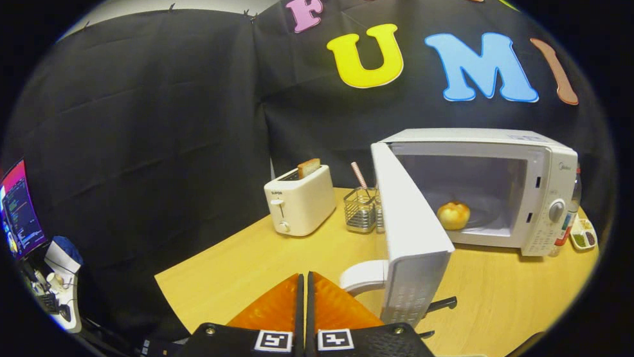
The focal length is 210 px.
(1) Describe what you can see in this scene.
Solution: A white microwave with its door open stands on a light wooden table, with a round yellowish item inside it. To its left are a white toaster holding bread and a small wire basket. Black fabric with large colourful letters hangs behind the table, and a gripper with orange fingers is at the bottom of the view.
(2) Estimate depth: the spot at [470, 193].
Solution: About 44.0 centimetres
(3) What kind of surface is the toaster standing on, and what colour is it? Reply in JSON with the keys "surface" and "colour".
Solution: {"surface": "table", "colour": "light wood"}
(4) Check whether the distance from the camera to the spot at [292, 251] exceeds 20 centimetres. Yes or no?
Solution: Yes
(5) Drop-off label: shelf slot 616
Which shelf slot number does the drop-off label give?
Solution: The label gives shelf slot 616.
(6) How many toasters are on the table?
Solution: There is one toaster on the table.
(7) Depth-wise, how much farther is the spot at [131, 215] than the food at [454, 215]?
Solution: About 21.2 centimetres
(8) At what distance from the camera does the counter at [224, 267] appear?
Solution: About 44.3 centimetres
